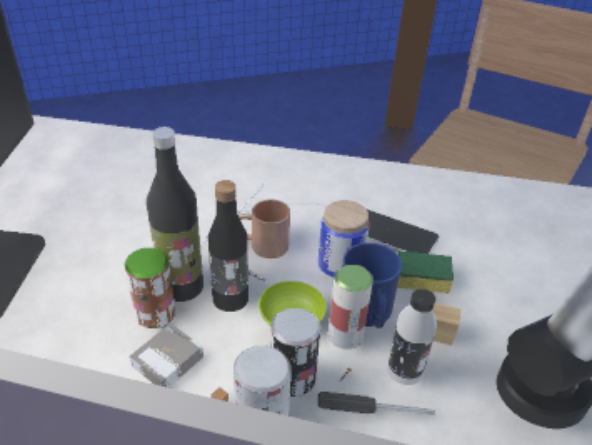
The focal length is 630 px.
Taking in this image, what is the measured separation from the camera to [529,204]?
1257mm

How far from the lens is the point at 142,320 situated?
0.97 metres

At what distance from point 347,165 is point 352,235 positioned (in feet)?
1.13

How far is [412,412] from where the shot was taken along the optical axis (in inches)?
34.57

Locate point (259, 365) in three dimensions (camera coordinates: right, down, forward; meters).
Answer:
(-0.047, 0.184, 0.803)

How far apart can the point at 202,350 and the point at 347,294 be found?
9.17 inches

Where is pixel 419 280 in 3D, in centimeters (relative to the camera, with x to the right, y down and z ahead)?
(19.7, 9.6, 105.6)

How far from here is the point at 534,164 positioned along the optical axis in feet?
6.80

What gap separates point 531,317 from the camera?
103.8cm

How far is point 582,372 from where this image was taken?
0.82 m

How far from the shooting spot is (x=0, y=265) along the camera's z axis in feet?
3.48

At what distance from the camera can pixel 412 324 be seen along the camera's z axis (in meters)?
0.85
